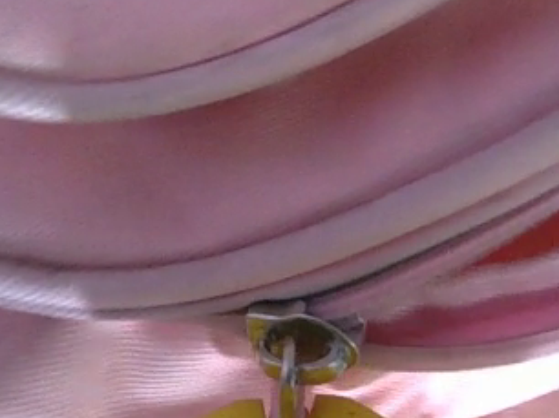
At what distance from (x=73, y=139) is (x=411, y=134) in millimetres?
40

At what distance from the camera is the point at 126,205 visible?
85mm

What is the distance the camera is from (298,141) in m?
0.08

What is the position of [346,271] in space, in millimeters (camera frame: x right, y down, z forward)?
(8, 7, 83)

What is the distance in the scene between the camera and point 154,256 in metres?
0.09

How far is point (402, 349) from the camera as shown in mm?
96

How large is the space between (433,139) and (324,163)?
0.041 feet

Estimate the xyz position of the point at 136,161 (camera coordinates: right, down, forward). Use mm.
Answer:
(-17, -6, 85)

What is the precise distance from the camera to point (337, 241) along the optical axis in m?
0.08

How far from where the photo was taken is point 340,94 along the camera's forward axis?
0.08m

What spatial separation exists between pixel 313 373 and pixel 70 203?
35 millimetres

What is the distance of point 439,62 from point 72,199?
0.05 m

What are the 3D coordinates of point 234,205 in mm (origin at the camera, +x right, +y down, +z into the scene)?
(-5, 0, 83)

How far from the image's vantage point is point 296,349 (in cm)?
8.6

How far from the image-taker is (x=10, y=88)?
0.08 metres

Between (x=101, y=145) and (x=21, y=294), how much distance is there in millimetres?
20

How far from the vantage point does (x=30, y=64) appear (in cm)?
8.0
